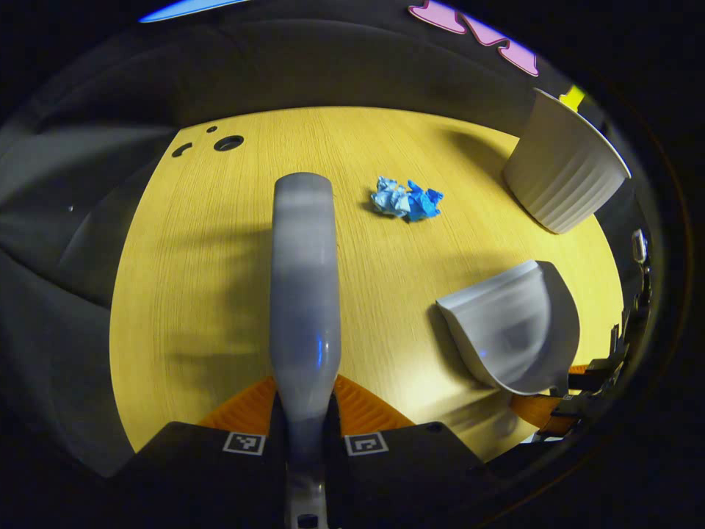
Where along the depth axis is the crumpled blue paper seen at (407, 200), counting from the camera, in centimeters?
Approx. 25.6 cm
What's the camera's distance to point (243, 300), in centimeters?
Approx. 20.6 cm
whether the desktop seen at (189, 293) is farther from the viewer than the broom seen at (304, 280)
Yes
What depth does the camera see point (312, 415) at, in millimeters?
Approx. 90 mm
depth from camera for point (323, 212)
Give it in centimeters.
Approx. 12.6 cm
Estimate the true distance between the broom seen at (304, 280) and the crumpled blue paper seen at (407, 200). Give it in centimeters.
Approx. 19.4 cm
